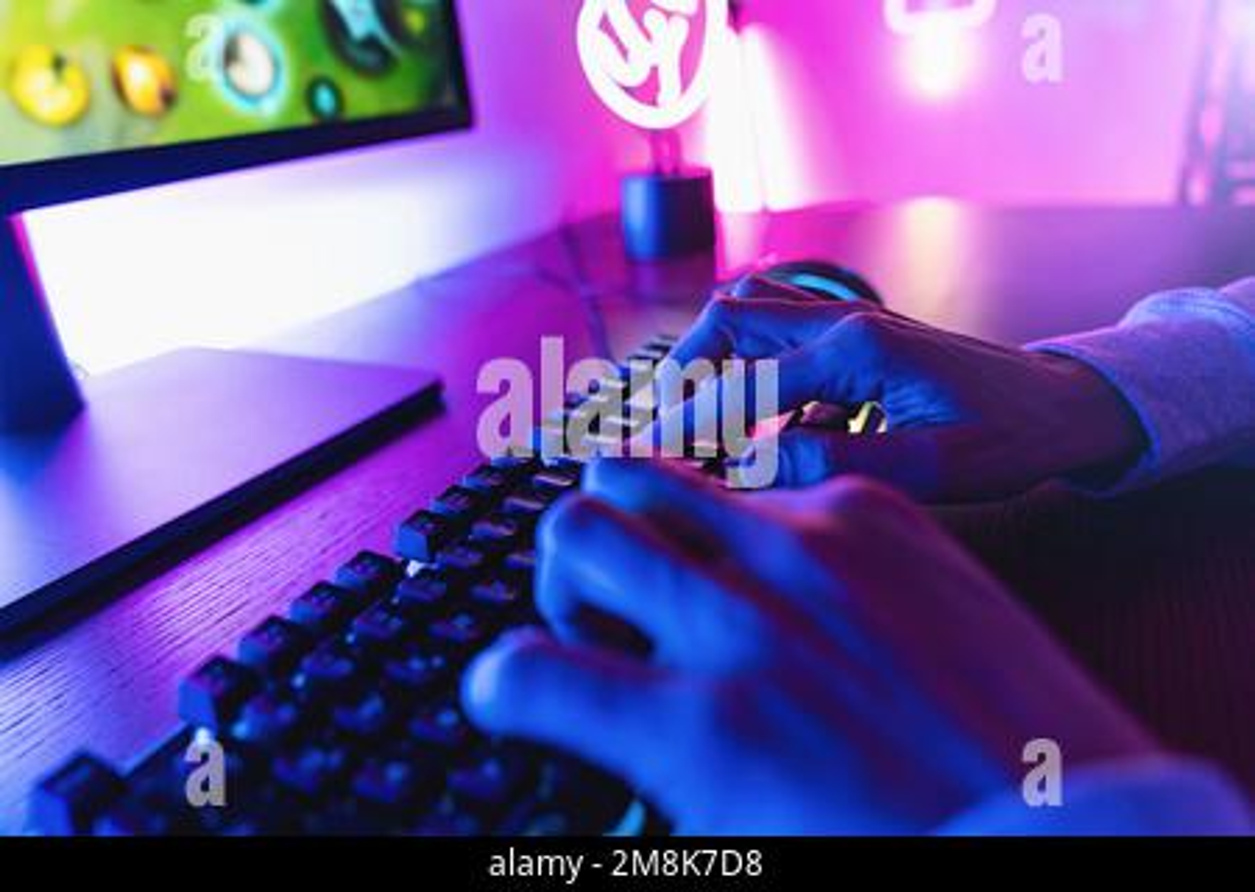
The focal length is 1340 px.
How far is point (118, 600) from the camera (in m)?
0.584
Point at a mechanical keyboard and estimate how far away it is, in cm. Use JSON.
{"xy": [372, 695], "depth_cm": 44.5}
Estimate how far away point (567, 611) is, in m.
0.444
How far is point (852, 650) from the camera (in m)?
0.407
